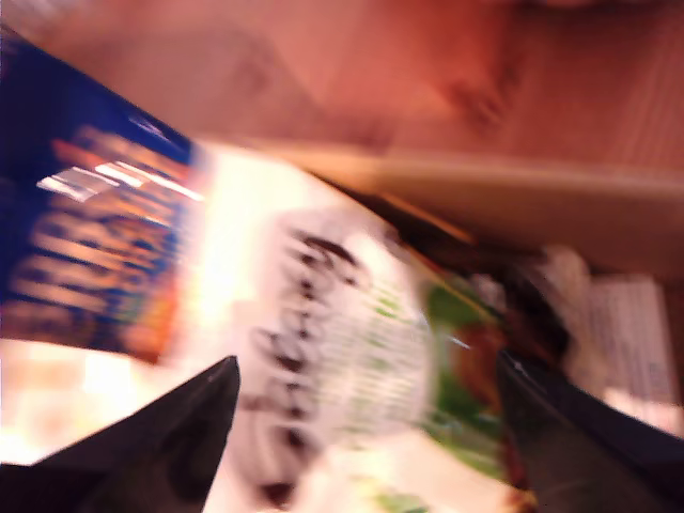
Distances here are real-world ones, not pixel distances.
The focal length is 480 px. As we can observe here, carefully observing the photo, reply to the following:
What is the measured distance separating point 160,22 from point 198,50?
34mm

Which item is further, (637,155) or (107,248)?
(637,155)

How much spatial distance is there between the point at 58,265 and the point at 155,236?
2.6 centimetres

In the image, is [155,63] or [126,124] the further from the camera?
[155,63]

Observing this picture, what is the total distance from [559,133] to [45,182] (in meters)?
0.171

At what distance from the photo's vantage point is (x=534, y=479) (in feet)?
0.364

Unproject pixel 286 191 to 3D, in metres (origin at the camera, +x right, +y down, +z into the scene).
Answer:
(-0.018, -0.020, 0.137)

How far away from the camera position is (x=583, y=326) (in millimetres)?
156

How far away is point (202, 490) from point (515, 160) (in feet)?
0.493

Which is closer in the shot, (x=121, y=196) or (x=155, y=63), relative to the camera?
(x=121, y=196)

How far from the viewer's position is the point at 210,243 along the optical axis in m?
0.138

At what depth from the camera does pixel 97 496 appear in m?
0.074

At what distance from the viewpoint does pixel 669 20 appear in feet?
0.602

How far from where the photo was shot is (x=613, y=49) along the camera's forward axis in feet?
0.610

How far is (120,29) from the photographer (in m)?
0.261

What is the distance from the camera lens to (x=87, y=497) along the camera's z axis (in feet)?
0.235

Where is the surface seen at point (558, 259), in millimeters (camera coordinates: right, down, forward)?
(67, -1, 156)

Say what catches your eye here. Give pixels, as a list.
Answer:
- white Galaxy bag (342, 341)
